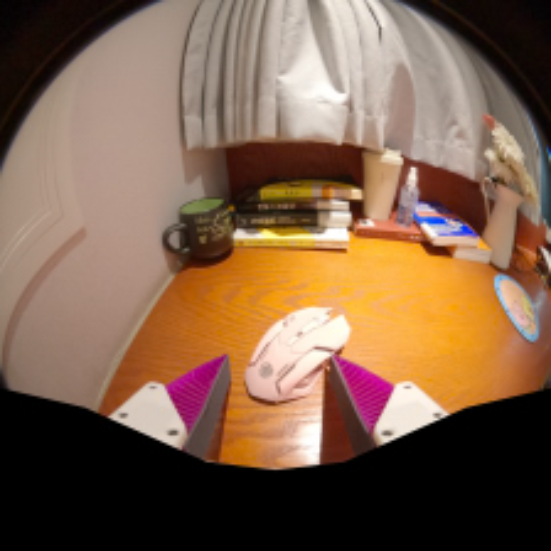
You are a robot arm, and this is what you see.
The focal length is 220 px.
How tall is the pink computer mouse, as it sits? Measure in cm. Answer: Roughly 3.7 centimetres
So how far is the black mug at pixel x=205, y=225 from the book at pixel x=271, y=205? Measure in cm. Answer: Roughly 14.3 centimetres
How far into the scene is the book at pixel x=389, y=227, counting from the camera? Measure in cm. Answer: Roughly 40.0 centimetres
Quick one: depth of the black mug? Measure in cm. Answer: Roughly 31.2 centimetres
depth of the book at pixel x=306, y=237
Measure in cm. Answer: Roughly 37.1 centimetres
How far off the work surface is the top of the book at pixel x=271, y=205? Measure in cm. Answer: Roughly 7.4 centimetres
